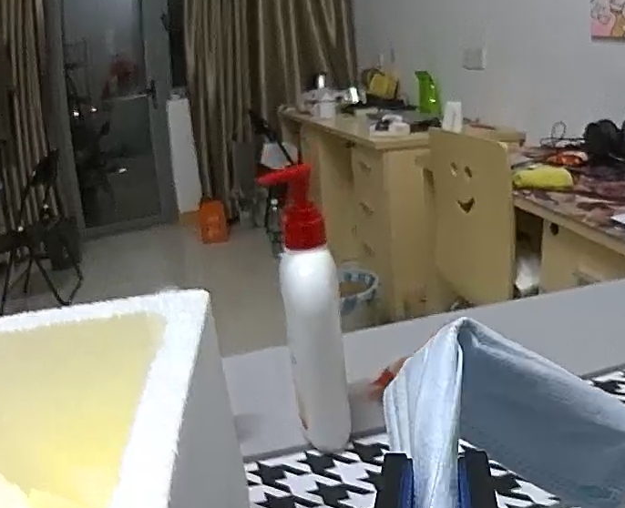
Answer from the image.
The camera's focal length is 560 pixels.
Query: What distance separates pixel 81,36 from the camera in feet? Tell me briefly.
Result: About 11.4 feet.
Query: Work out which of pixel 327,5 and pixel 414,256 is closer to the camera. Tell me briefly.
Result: Going with pixel 414,256.
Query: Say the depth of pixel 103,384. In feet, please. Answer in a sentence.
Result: It's 0.9 feet away.
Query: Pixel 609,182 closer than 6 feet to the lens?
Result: yes
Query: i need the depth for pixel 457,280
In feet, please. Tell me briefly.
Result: Roughly 4.6 feet from the viewpoint.
